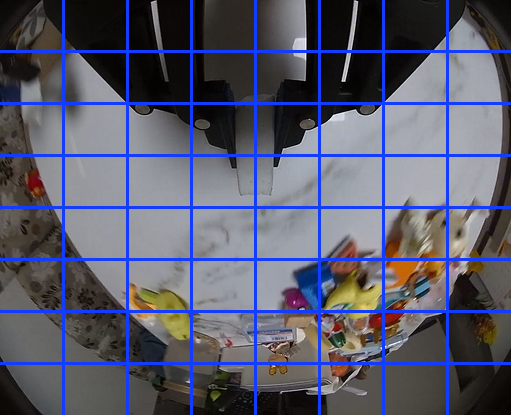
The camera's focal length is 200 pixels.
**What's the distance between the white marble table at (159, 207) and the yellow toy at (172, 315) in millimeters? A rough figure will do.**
163

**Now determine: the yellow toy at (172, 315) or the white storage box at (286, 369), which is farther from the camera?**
white storage box

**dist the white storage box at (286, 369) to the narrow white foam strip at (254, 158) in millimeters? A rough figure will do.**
387

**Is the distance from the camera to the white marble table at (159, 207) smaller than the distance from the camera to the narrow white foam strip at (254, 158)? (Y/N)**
N.

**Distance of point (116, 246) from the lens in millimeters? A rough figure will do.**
228

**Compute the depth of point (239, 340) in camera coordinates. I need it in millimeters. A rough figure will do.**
347

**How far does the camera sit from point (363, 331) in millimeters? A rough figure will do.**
274

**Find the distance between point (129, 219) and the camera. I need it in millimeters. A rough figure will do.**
202

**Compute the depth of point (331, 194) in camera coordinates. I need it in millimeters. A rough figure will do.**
173

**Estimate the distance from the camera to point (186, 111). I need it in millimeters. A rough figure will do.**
69

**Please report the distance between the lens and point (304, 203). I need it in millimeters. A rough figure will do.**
180

